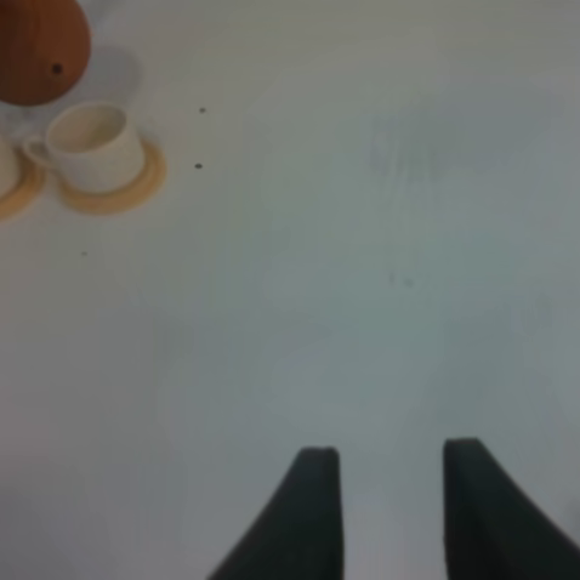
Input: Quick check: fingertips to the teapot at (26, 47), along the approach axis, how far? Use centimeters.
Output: 38.4
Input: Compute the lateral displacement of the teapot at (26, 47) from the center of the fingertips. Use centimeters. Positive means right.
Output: -20.9
